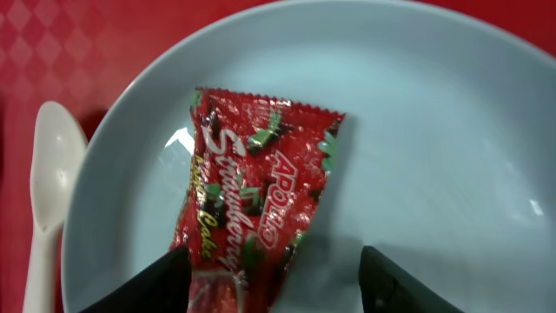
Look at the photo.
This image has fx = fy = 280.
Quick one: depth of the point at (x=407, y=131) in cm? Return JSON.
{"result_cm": 9.7}
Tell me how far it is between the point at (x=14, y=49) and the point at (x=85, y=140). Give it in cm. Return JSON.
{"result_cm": 7.5}
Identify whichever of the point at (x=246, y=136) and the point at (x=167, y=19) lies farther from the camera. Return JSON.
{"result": "point at (x=167, y=19)"}
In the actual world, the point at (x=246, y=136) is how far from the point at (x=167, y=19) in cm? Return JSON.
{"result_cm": 6.8}
